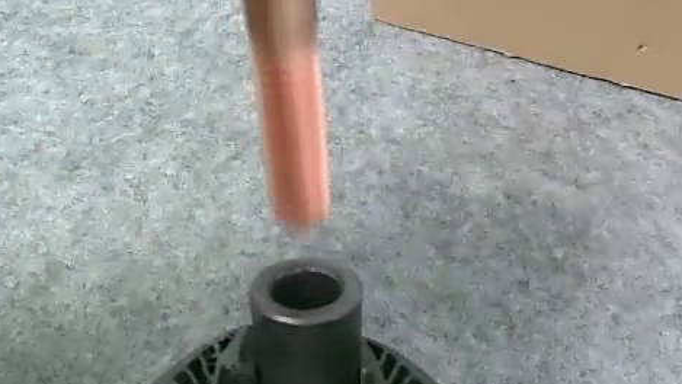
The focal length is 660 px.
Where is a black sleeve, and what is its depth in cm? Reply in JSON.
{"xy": [304, 362], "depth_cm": 11.5}
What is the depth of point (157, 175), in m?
0.275
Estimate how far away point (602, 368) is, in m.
0.233
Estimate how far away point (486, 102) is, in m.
0.287
